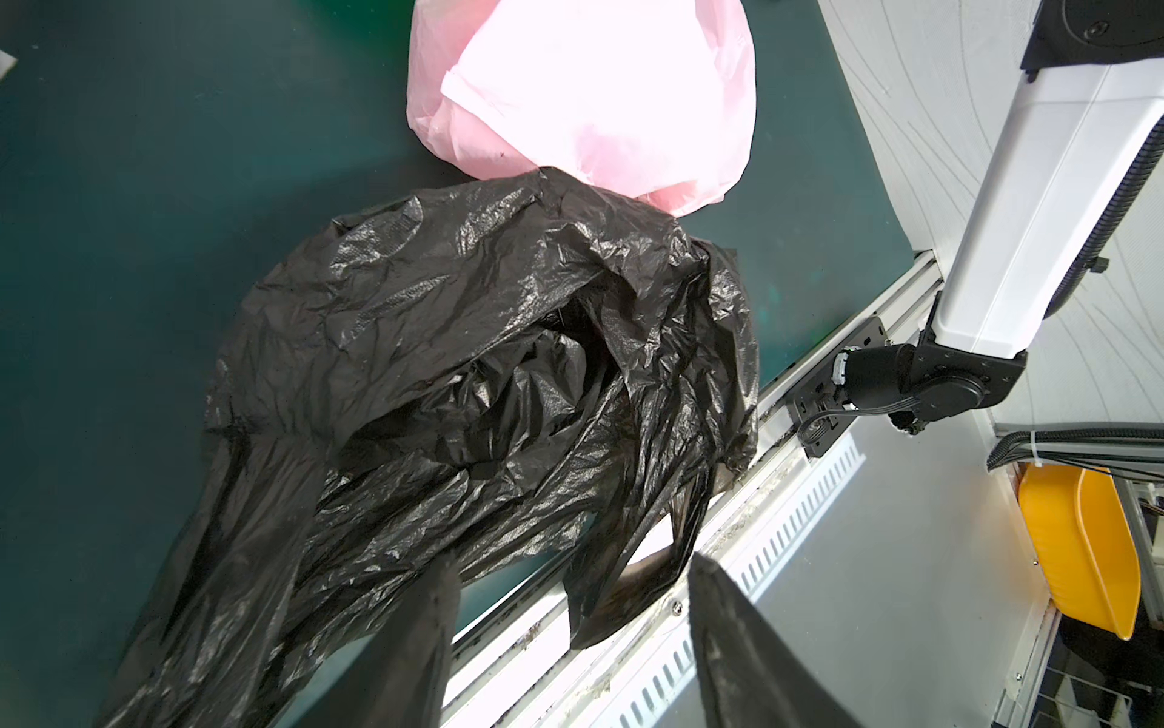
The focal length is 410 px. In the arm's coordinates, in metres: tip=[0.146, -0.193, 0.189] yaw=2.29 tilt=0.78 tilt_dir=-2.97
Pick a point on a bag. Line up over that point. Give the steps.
Bag: pixel (604, 89)
Going straight down, the gripper lands at: (454, 497)
Gap right in the picture ~ 0.048 m
Gap up in the picture ~ 0.192 m
Picture right, in the arm's axes = (cos(yaw), sin(yaw)) = (cos(2.29), sin(2.29)) = (-0.659, 0.752)
Picture up, in the arm's axes = (-sin(yaw), cos(yaw)) = (-0.752, -0.659)
Move = gap right * picture right + gap up * picture up = 0.048 * (-0.659, 0.752) + 0.192 * (-0.752, -0.659) = (-0.176, -0.090) m
New position = tip + move = (0.146, -0.193) + (-0.176, -0.090) = (-0.030, -0.283) m
Distance to move = sqrt((-0.176)**2 + (-0.090)**2) = 0.198 m
Lined up to begin with (within 0.02 m)? 0.198 >= 0.02, so no
